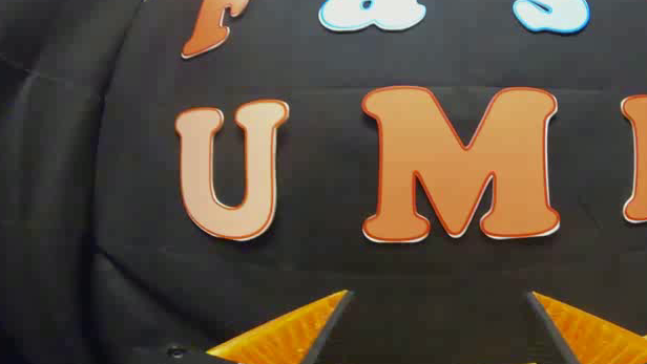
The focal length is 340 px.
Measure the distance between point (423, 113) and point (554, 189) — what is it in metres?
0.285

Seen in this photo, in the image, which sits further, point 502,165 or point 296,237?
point 296,237

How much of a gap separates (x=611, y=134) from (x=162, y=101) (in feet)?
3.260

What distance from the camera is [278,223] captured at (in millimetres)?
653

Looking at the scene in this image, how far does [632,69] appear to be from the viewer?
16.34 inches

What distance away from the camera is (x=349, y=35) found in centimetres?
59.6

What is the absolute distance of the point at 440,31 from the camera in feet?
1.776

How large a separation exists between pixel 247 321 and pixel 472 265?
1.681ft

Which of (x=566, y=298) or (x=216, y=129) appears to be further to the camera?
(x=216, y=129)

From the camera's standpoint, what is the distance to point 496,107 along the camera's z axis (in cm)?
51.3

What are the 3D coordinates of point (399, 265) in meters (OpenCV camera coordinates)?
(0.130, 0.176, 0.588)

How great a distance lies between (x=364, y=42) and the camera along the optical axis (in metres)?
0.587

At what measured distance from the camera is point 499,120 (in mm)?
512

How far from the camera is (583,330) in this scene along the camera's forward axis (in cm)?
8.2

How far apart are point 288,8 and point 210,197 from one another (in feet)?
1.571

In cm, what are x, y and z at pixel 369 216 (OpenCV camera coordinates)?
(8.0, 7.0, 59.7)

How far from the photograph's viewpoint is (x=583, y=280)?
0.475 metres

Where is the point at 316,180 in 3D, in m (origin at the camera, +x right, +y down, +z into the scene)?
(-0.013, -0.002, 0.623)

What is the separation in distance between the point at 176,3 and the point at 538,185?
41.95 inches

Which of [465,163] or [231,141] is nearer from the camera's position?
[465,163]

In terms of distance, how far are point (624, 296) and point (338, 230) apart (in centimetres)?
58.4
